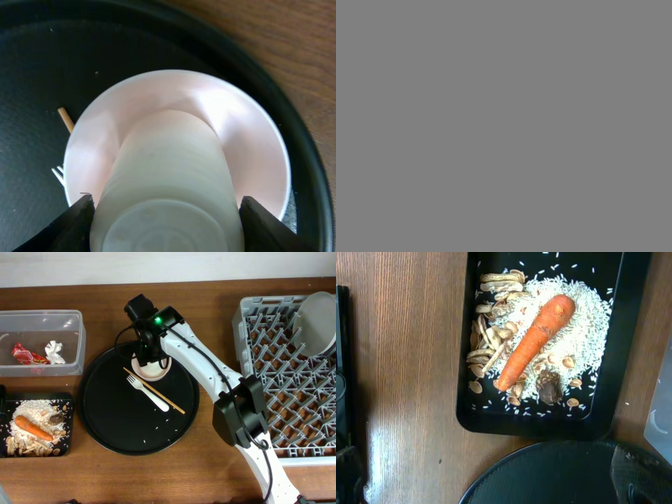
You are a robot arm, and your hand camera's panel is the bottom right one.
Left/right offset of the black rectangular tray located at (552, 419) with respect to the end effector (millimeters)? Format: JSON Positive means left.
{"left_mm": -86}
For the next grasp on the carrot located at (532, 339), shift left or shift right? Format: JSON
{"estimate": "right"}
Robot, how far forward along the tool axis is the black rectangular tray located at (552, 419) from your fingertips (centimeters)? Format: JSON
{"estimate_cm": 21.2}
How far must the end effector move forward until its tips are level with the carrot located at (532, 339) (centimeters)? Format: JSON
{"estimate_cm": 20.8}
